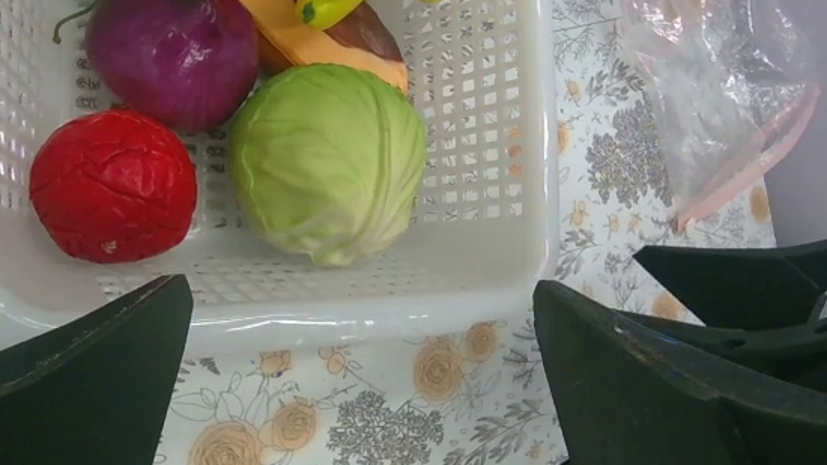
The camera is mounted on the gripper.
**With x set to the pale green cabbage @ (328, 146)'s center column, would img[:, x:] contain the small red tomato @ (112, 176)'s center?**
no

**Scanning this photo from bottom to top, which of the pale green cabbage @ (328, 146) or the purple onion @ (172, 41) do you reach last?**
the purple onion

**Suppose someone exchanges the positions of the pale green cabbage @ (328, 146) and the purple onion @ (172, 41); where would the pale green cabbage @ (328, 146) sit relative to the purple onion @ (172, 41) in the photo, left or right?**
left

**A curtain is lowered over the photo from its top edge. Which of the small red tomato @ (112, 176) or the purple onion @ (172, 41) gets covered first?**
the purple onion

